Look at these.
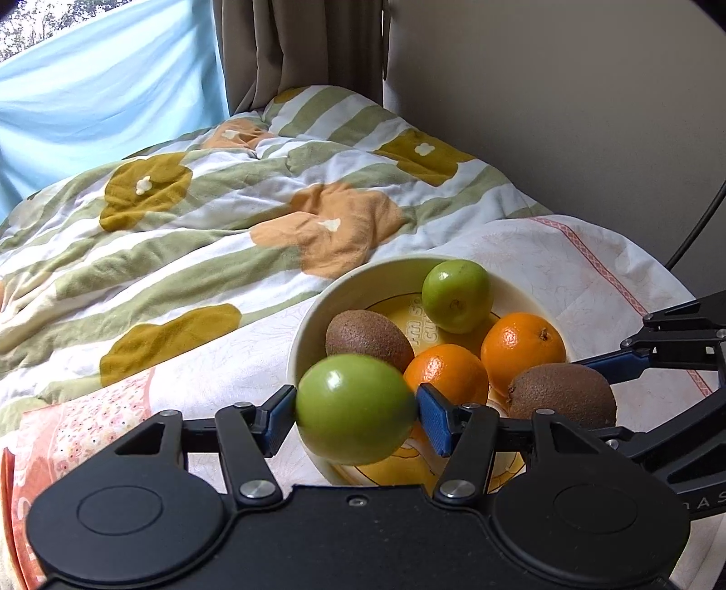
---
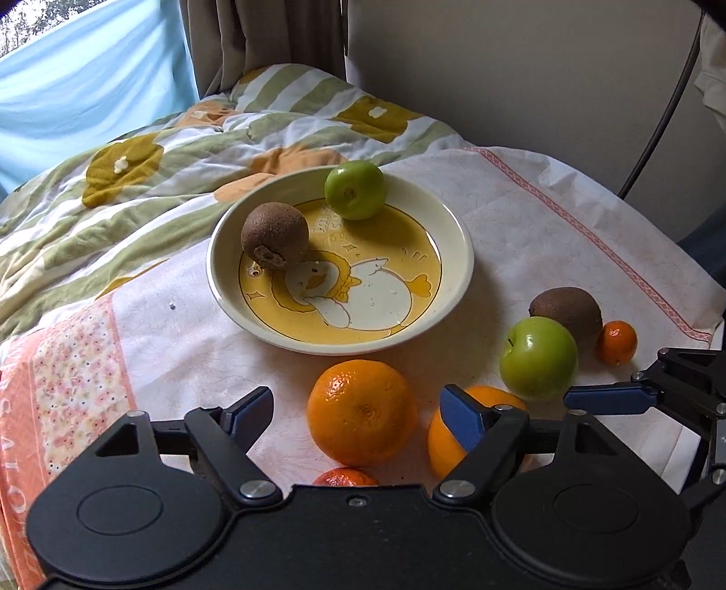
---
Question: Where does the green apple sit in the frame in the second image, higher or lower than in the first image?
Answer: higher

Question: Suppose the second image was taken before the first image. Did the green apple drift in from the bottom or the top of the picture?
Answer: the top

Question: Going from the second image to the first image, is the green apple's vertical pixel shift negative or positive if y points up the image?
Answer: negative

